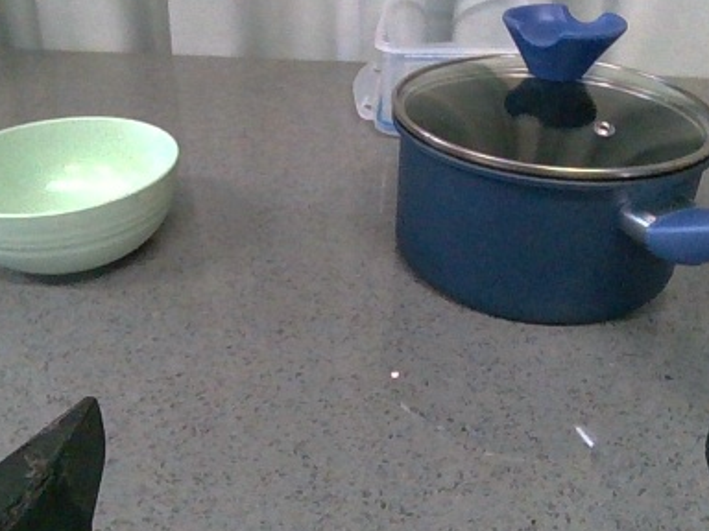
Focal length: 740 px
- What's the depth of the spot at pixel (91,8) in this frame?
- 77.3 cm.
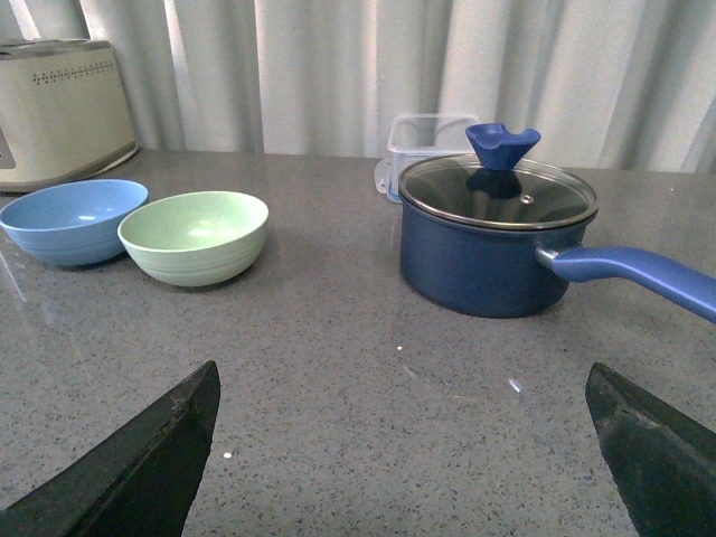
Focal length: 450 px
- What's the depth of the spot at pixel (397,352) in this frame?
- 33.9 cm.
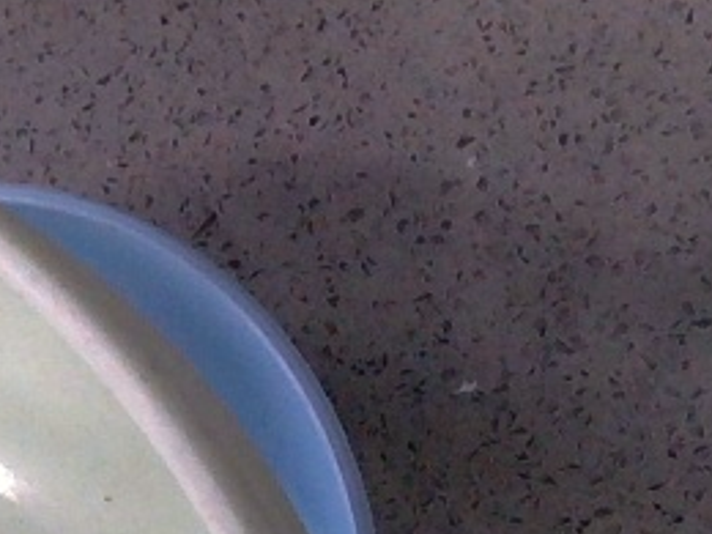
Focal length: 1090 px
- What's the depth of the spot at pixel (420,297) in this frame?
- 21.1 cm.
